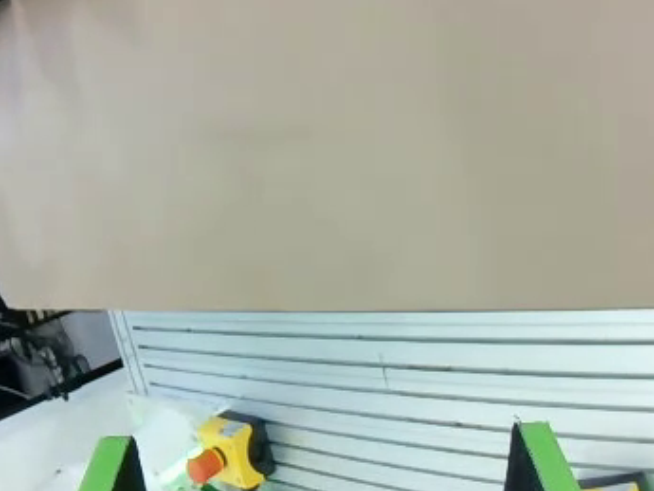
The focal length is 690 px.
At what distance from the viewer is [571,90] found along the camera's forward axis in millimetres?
355

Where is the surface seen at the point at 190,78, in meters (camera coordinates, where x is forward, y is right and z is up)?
(0.547, -0.112, 0.137)

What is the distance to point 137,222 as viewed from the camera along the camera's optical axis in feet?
2.16

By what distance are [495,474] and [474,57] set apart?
0.43m

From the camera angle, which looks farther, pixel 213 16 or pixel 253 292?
pixel 253 292

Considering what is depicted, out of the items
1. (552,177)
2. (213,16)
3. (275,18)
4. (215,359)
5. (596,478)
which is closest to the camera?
(552,177)

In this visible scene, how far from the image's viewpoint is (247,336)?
0.82 meters

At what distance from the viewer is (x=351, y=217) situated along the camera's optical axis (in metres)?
0.48

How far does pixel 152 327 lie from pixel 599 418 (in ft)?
2.10

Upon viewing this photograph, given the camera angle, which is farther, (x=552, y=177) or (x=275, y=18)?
(x=275, y=18)

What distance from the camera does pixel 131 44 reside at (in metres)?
0.58

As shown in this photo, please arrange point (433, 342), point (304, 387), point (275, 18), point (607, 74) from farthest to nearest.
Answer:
point (304, 387) → point (433, 342) → point (275, 18) → point (607, 74)

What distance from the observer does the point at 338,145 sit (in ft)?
1.55

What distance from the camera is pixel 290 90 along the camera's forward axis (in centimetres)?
48.4

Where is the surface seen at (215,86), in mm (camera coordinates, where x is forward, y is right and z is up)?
(533, -89, 127)

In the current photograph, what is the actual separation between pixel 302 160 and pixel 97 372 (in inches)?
35.91

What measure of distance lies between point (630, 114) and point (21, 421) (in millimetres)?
1118

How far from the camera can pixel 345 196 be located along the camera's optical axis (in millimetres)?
480

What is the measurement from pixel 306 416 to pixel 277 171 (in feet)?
1.26

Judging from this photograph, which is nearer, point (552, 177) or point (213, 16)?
point (552, 177)

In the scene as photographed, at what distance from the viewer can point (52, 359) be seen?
10.707 ft

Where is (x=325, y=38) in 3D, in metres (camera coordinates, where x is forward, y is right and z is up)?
(0.451, -0.001, 0.139)

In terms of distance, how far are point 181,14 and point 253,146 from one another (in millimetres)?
130
